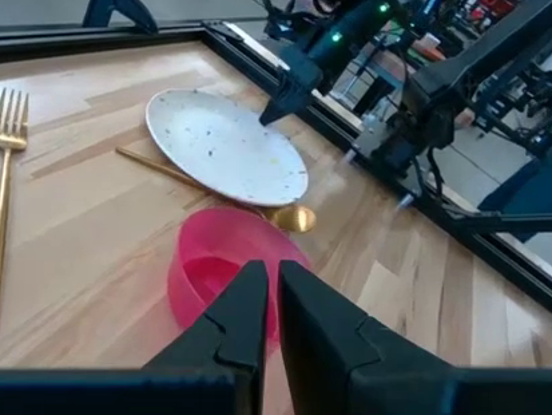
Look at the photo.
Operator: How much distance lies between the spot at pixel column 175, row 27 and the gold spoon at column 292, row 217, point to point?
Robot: 401 mm
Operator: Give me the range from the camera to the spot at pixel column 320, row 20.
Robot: 522 mm
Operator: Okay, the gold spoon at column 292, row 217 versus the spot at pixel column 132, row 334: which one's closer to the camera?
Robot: the spot at pixel column 132, row 334
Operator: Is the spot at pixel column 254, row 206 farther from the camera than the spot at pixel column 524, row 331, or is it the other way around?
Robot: the spot at pixel column 524, row 331
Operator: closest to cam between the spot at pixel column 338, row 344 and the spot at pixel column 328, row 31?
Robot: the spot at pixel column 338, row 344
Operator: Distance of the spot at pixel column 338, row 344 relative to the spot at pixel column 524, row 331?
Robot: 622 mm
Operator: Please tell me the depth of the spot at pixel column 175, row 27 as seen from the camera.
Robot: 667 mm
